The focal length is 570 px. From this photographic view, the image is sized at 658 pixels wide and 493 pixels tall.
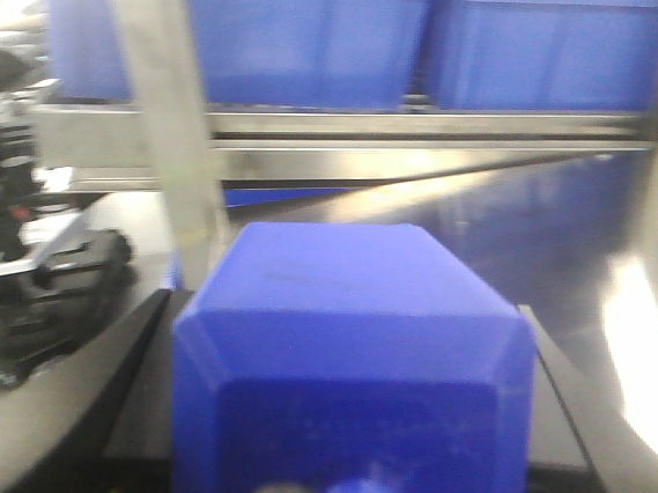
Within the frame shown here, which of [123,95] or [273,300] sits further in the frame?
[123,95]

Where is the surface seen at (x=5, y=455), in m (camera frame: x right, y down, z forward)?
(-0.035, 0.022, 0.063)

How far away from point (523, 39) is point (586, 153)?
16.6 centimetres

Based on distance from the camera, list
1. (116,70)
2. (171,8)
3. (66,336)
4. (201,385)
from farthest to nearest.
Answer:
1. (66,336)
2. (116,70)
3. (171,8)
4. (201,385)

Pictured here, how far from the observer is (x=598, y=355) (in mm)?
428

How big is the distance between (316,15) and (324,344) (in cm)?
68.3

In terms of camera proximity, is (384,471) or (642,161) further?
(642,161)

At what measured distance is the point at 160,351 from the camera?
0.319 feet

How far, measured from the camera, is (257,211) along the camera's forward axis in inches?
25.69

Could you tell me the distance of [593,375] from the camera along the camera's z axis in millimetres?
410

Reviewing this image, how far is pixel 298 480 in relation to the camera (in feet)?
0.227

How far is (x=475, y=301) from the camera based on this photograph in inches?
2.88

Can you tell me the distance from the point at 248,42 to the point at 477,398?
681 millimetres

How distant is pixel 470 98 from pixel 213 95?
327 mm

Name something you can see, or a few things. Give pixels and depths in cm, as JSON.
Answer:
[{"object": "dark machine", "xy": [42, 288], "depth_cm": 155.2}]

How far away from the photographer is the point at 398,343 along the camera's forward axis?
6.9cm

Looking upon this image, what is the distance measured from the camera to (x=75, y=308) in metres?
1.478

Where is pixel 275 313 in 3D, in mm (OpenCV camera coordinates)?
(-6, 8, 69)
